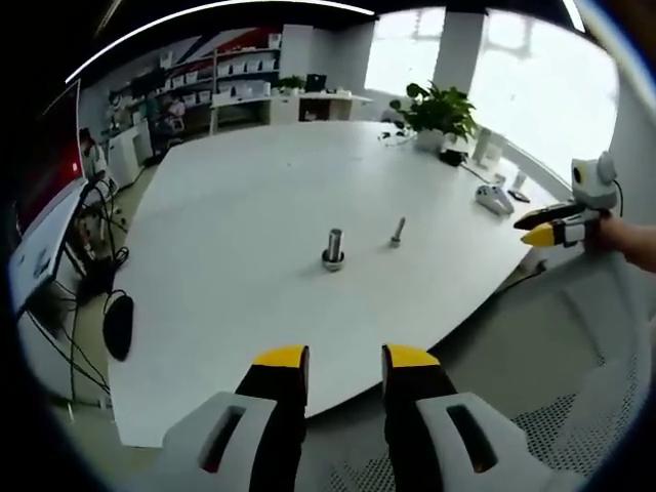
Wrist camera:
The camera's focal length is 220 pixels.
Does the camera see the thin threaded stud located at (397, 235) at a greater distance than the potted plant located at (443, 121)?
No
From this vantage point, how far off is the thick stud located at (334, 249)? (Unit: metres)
Depth: 0.324 metres.
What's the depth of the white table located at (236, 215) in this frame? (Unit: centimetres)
42.3 centimetres, roughly.
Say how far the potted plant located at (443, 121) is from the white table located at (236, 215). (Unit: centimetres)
Estimated: 91.3 centimetres.
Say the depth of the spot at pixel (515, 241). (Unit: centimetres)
Roughly 48.7 centimetres.
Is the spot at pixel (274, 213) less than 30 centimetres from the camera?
No
